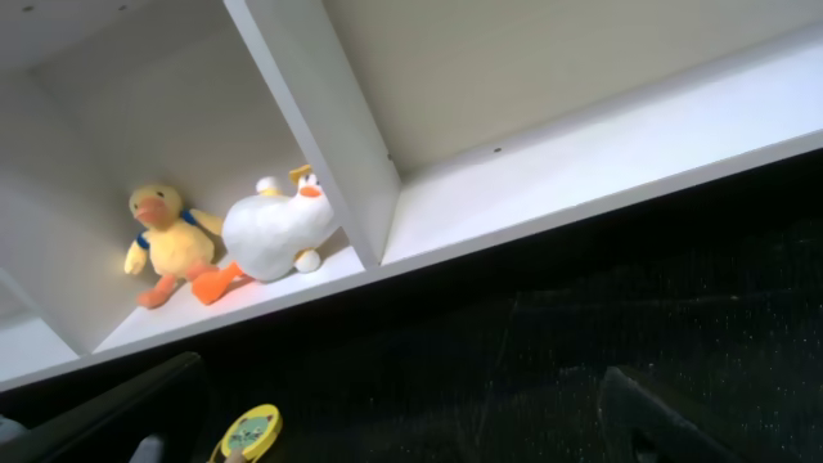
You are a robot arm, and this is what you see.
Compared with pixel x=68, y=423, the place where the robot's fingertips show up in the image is higher.
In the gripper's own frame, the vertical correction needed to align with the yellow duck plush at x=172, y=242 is 14.9 cm down.
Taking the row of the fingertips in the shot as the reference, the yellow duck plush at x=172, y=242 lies above it.
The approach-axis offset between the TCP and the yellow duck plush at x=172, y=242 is 32.0 cm.
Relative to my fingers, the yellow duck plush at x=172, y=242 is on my left.
